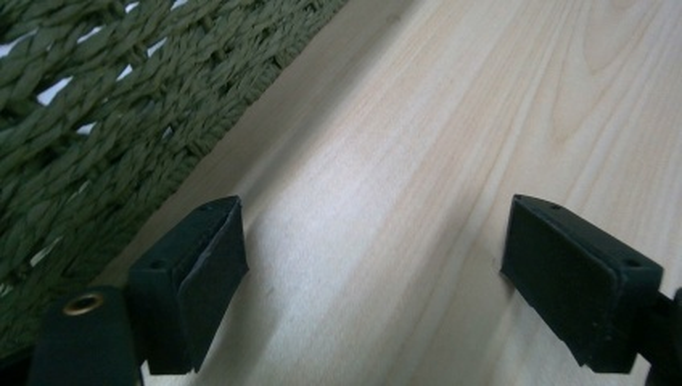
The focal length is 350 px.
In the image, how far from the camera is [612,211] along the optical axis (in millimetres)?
111

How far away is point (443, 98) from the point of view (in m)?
0.129

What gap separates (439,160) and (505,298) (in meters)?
0.047

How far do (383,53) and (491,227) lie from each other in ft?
0.259

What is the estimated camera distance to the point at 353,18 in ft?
0.483

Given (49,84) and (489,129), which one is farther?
(489,129)

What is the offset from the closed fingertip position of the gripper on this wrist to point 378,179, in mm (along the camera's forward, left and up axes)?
(1, -3, 12)

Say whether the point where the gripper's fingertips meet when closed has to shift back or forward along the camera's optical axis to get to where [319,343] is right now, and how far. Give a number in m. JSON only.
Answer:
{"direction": "back", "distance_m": 0.020}

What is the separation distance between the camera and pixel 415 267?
4.04 inches

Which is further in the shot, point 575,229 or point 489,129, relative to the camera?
point 489,129

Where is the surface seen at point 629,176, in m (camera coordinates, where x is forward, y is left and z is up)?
(0.116, -0.097, 0.006)

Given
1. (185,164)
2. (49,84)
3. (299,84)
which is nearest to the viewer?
(49,84)

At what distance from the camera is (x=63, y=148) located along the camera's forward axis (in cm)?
7.6

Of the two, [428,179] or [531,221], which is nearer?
[531,221]

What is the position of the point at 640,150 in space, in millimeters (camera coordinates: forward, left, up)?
(121, -105, 15)

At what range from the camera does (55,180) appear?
77 millimetres

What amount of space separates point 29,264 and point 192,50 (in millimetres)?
65

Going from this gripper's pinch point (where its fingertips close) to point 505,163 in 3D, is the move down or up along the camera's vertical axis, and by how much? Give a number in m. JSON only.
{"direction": "up", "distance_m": 0.018}

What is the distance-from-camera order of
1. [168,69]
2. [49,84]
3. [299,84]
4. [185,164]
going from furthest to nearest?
[299,84] → [185,164] → [168,69] → [49,84]

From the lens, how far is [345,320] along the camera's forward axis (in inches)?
3.78

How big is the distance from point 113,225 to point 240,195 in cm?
3.6

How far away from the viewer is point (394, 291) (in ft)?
0.326

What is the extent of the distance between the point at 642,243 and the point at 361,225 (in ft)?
0.285

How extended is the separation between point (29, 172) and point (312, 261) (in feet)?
0.226

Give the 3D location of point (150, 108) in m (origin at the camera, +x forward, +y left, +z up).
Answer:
(0.090, 0.050, 0.022)

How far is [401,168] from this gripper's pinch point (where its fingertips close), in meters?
0.019

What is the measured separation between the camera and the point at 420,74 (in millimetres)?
134
